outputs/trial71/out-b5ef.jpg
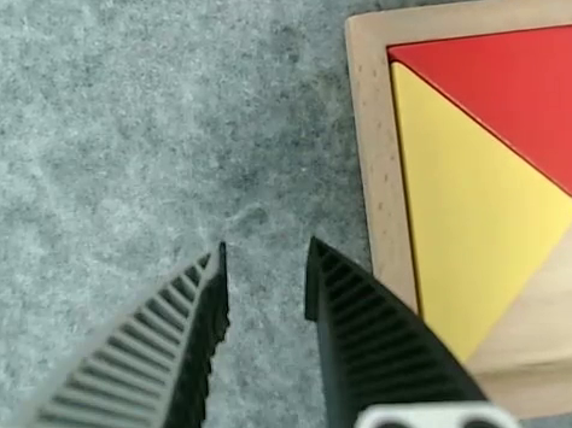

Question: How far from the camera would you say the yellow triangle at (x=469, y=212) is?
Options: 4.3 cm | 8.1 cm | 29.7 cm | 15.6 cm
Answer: 15.6 cm

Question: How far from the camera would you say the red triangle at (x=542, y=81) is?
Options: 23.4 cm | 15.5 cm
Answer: 15.5 cm

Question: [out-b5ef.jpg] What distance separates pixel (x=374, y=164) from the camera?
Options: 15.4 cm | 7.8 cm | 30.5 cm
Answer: 15.4 cm

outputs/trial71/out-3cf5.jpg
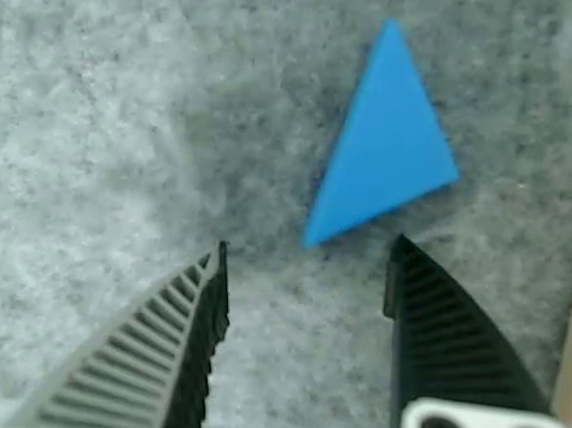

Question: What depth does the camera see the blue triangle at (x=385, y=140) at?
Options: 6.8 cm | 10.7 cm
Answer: 10.7 cm

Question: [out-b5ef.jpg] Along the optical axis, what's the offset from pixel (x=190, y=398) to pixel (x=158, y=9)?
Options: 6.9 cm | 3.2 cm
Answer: 6.9 cm

